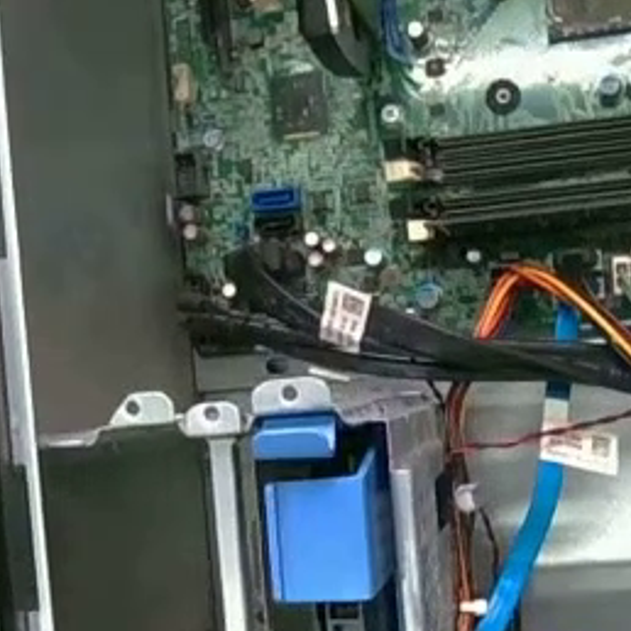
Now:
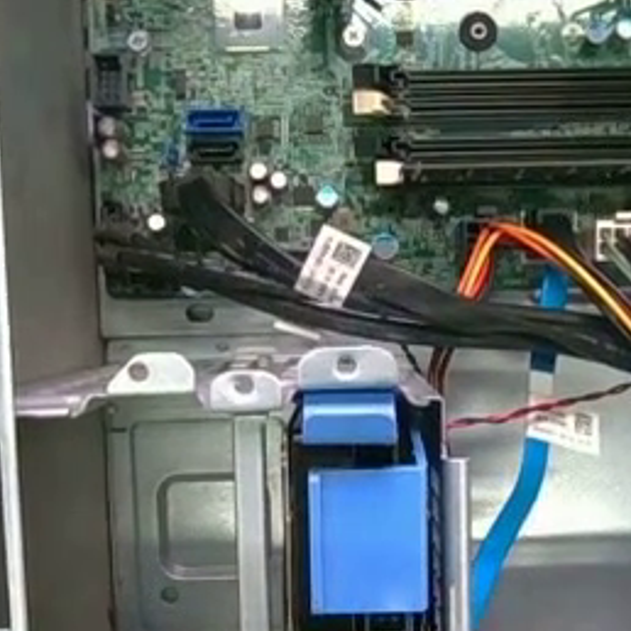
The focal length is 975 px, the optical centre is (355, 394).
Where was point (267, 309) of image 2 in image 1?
[304, 357]
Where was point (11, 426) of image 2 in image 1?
[34, 453]
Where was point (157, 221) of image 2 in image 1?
[230, 289]
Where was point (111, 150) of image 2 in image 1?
[190, 232]
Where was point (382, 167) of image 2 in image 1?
[413, 226]
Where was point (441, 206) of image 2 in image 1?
[473, 256]
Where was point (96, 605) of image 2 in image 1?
[191, 622]
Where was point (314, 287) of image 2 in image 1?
[334, 335]
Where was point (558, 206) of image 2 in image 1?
[582, 247]
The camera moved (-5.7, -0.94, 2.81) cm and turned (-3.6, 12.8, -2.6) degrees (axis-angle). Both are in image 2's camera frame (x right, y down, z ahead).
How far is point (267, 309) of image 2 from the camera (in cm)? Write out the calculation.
In image 1: (304, 357)
Lens distortion: small
Without the rotation = (304, 357) rotated by (3.6, -12.8, 2.6) degrees = (82, 285)
Disparity in x = 82 - 267 = -185 px
Pixels from centre = 82 - 355 = -273 px
Depth = (focal length * move right - pixels from centre * move ahead) / disparity = (975 * (-5.7) - (-273) * 2.81) / (-185) = (-5557.5 - (-767.13)) / (-185) = -4790.37 / (-185) = 25.9 cm
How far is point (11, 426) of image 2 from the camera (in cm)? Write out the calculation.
In image 1: (34, 453)
Lens distortion: small
Without the rotation = (34, 453) rotated by (3.6, -12.8, 2.6) degrees = (-232, 373)
Disparity in x = -232 - 11 = -243 px
Pixels from centre = -232 - 355 = -587 px
Depth = (focal length * move right - pixels from centre * move ahead) / disparity = (975 * (-5.7) - (-587) * 2.81) / (-243) = (-5557.5 - (-1649.47)) / (-243) = -3908.03 / (-243) = 16.1 cm
